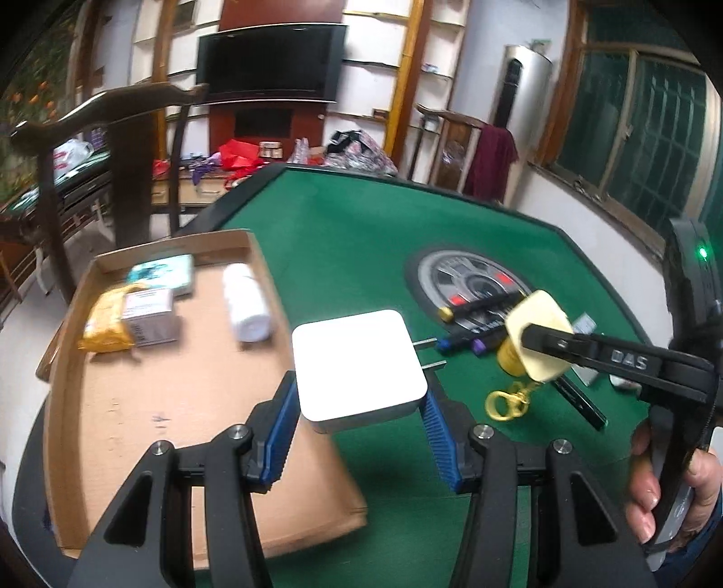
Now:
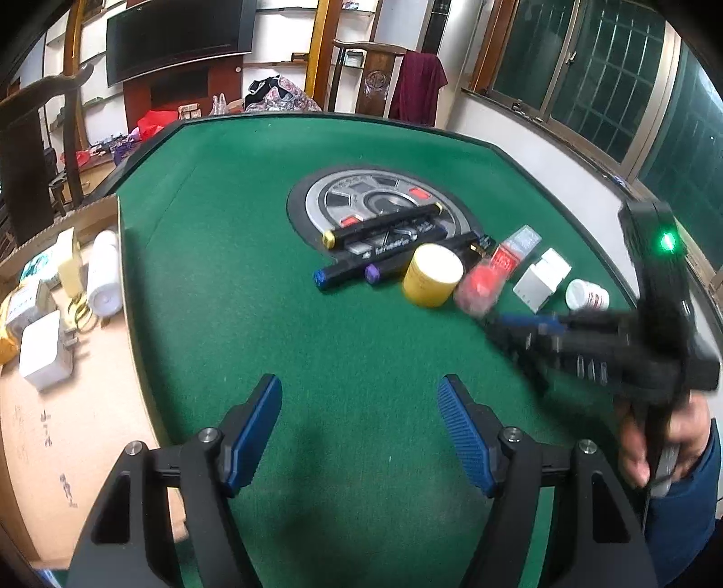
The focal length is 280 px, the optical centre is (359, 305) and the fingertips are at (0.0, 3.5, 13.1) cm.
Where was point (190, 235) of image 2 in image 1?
[321, 288]
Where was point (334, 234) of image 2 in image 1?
[451, 311]
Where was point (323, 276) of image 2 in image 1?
[445, 344]
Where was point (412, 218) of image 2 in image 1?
[502, 302]
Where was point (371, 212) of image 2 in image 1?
[472, 293]
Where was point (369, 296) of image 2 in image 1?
[475, 363]
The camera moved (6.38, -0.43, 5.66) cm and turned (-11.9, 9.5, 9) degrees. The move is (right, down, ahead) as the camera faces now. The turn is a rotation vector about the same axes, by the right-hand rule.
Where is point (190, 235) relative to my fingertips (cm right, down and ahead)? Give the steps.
In image 1: (321, 288)
Lens distortion: too large to triangulate
Estimated depth: about 22.7 cm
Right of the camera: about -16.4 cm
Down from the camera: about -6.7 cm
Offset = (right, down, depth) - fingertips = (-16.4, -6.7, 22.7) - (0.0, 3.5, 13.1) = (-16.4, -10.2, 9.6) cm
Between the fingers? no
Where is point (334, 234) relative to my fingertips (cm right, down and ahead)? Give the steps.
In image 1: (451, 311)
Lens distortion: small
Corrected for the turn = (451, 311) rotated by (11.9, -9.5, -9) degrees = (399, 243)
Disparity in x = 399 - 334 = 65 px
Pixels from centre = 399 - 359 = 40 px
Depth = (focal length * move right - pixels from centre * move ahead) / disparity = (280 * 6.38 - 40 * 5.66) / 65 = (1786.4 - 226.4) / 65 = 1560 / 65 = 24.0 cm
Right of the camera: about -2.3 cm
Down from the camera: about -6.2 cm
Offset = (right, down, depth) - fingertips = (-2.3, -6.2, 24.0) - (0.0, 3.5, 13.1) = (-2.3, -9.7, 10.9) cm
Between the fingers? no
